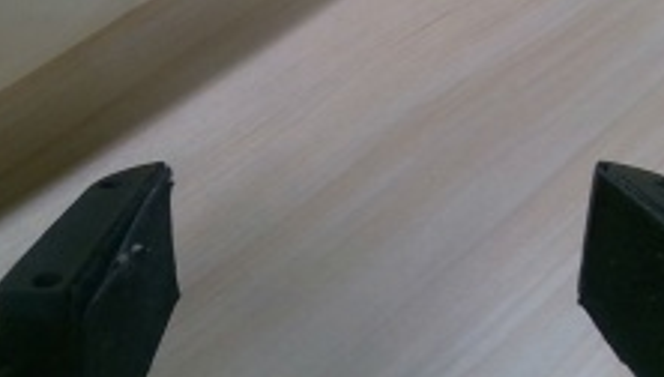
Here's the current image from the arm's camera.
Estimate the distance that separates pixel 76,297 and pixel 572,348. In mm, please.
163
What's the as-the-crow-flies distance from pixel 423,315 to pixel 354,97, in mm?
61
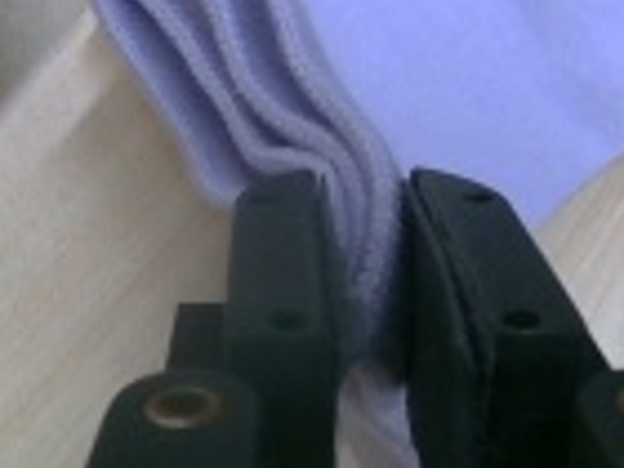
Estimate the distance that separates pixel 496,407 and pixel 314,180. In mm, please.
37
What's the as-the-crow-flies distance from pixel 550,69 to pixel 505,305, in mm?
105
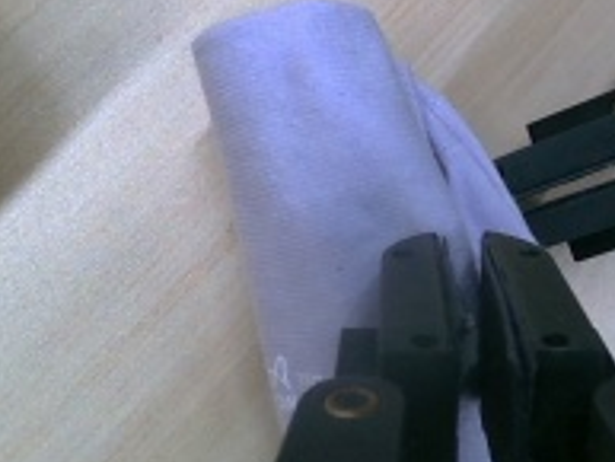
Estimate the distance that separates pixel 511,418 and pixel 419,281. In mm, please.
19
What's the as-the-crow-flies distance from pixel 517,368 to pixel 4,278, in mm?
106
